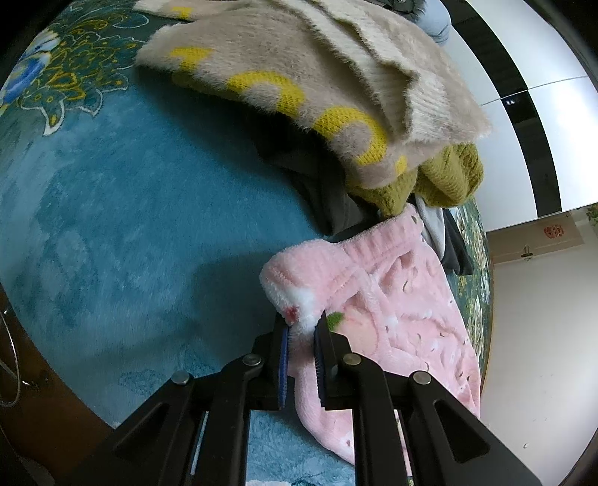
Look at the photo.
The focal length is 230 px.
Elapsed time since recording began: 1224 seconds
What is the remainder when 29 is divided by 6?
The remainder is 5, because 6 times 4 is 24 and 29 minus 24 is 5.
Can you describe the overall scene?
A black two-fingered gripper is reaching toward a pink plush garment lying on a blue patterned surface. A pile of other clothes, including a beige fuzzy one and an olive green knit, lies further back. Glossy white panels with a dark stripe and a pale wall are visible on the right.
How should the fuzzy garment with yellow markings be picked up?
Grasp a thick fold of it firmly and lift slowly so it doesn't drag the other clothes along.
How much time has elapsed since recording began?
1224 seconds
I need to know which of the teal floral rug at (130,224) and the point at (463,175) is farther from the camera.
point at (463,175)
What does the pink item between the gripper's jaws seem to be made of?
Soft, plush fleece-like fabric
